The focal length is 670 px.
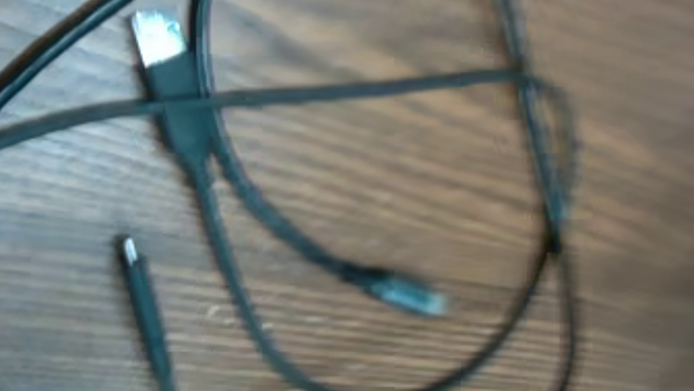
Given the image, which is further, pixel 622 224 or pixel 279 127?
pixel 622 224

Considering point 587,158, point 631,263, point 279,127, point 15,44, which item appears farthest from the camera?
point 631,263

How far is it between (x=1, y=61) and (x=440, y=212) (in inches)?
6.02

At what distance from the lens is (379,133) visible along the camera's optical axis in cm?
23.0

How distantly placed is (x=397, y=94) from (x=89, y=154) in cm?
10.4

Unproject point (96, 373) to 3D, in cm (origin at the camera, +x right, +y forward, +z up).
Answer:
(-7.2, 18.3, -5.1)

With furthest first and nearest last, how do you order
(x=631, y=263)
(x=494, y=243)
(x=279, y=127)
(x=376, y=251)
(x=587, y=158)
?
1. (x=631, y=263)
2. (x=587, y=158)
3. (x=494, y=243)
4. (x=376, y=251)
5. (x=279, y=127)

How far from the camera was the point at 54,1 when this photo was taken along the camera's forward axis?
0.168m

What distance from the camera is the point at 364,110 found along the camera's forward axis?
0.225 metres

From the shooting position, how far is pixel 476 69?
9.82 inches

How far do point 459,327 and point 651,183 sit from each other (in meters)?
0.119

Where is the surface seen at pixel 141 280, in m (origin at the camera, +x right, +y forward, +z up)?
(-0.059, 0.185, -0.024)

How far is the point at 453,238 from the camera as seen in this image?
254 mm

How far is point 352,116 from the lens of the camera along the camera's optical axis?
22.2cm

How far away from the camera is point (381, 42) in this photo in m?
0.226

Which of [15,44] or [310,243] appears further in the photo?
[310,243]

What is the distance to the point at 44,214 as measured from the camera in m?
0.171

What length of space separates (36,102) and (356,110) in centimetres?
9.9

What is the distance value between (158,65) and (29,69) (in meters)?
0.033

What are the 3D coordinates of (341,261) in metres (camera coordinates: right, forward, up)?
(-0.002, 0.225, -0.022)

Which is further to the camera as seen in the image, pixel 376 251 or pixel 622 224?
pixel 622 224

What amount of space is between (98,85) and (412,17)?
0.351 feet

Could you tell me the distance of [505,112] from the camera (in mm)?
260
